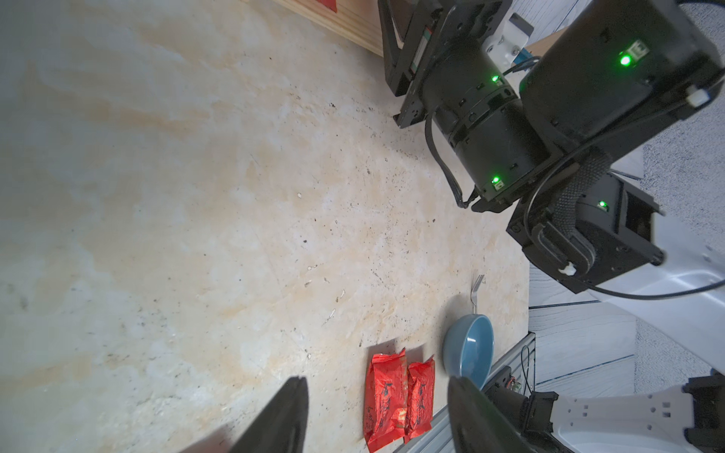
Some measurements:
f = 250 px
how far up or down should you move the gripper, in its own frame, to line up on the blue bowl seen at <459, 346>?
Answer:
down: 20.9 centimeters
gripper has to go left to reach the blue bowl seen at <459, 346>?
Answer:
no
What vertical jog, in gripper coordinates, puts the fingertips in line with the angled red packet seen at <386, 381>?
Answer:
down: 17.5 centimeters
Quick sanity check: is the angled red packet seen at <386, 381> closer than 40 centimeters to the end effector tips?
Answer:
yes
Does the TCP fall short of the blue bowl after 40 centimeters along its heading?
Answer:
no
